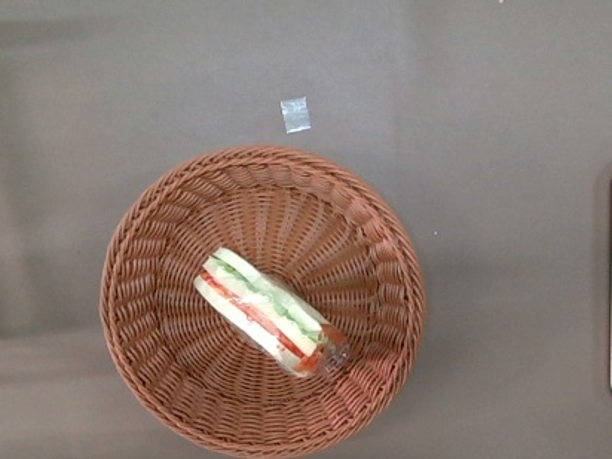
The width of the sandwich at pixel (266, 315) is 5.1 cm.
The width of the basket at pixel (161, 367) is 29.7 cm.
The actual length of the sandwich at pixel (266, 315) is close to 16.9 cm.
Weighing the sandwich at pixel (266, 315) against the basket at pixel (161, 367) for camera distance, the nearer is the sandwich.
